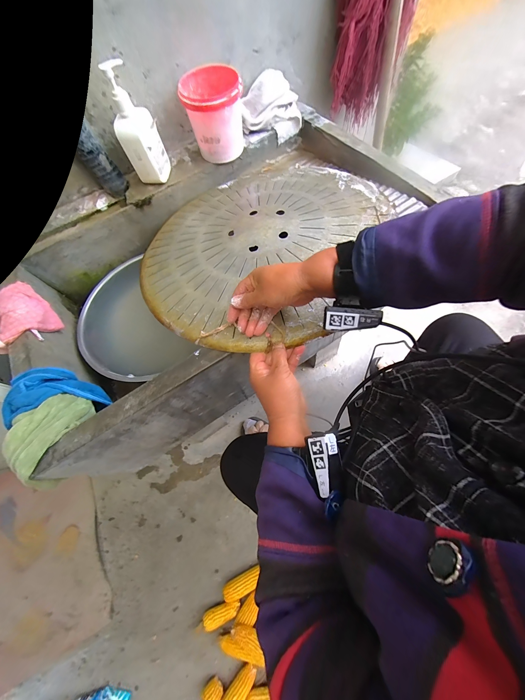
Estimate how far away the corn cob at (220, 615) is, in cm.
75.1
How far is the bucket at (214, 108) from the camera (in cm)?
56.1
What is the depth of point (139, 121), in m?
0.482
